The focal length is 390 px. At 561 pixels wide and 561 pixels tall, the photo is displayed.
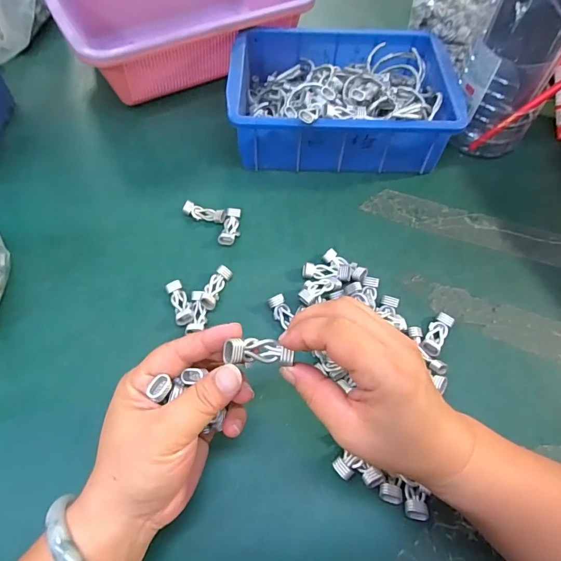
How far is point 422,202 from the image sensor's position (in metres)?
0.426

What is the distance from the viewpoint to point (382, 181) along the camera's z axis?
442mm

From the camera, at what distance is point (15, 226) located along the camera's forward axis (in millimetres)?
396

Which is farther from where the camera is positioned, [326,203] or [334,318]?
[326,203]

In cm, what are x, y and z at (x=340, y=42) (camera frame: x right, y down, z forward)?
(7.3, -29.1, 47.6)

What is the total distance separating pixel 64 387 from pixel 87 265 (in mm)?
119

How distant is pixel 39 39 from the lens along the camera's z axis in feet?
1.816

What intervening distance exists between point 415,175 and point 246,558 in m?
0.395

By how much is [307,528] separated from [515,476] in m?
0.138

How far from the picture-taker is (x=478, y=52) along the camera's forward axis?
406 mm

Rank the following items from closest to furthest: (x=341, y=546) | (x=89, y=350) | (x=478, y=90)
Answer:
(x=341, y=546)
(x=89, y=350)
(x=478, y=90)

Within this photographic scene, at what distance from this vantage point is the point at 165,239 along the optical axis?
15.54 inches

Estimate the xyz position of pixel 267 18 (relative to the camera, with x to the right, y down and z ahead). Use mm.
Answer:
(-16, -312, 465)

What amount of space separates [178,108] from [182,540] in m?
0.466

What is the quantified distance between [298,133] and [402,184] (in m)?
0.132

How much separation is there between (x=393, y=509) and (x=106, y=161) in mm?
454

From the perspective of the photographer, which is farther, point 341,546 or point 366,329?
point 341,546

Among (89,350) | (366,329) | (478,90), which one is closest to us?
(366,329)

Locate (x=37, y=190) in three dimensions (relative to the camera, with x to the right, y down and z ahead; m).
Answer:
(-0.269, -0.099, 0.432)

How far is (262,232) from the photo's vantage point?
15.78 inches

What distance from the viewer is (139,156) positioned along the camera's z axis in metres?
0.464

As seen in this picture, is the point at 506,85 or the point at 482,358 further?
the point at 506,85

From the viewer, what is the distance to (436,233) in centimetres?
40.4
